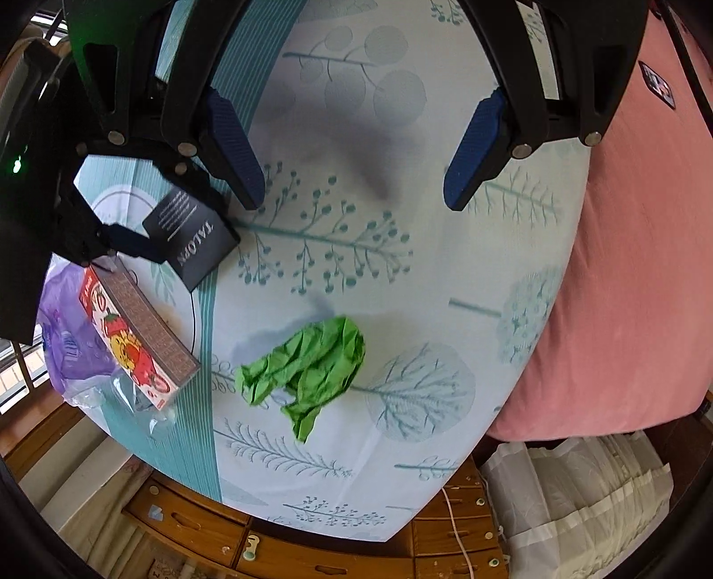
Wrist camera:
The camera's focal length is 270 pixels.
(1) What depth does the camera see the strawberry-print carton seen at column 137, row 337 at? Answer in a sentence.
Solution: It's about 15.7 cm away.
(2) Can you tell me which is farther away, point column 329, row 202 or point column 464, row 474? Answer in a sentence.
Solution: Point column 464, row 474 lies farther out.
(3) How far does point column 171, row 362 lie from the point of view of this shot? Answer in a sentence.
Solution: It's about 17.2 cm away.
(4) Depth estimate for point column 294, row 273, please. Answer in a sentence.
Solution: It's roughly 17.6 cm from the lens.
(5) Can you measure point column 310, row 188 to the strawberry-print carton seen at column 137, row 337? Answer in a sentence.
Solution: I'd say 17.3 cm.
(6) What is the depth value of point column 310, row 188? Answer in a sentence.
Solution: That's 16.3 cm.
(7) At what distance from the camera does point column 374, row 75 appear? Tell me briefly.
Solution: About 14.3 cm from the camera.
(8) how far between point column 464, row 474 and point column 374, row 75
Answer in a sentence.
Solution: My estimate is 124.1 cm.
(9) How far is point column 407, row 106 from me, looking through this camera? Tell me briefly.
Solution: 14.7 cm or so.
